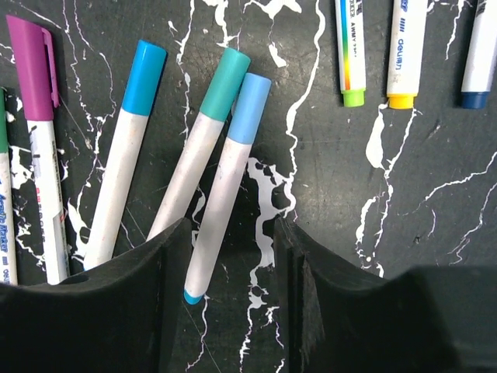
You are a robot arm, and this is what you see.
### Robot self-check: advance 7.1 cm in gripper direction; still short of the purple cap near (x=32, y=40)? True or false?
false

### How far is it, along the gripper's heading, from the fingertips to the white pen near (x=149, y=61), in cm?
4.2 cm forward.

### left or right of the jaws: the purple cap
Left, as far as I can tell.

### Compute the lateral displacement of the white pen near (x=149, y=61) from the center of the fingertips. I need it in cm.
Maybe 3.3 cm left.

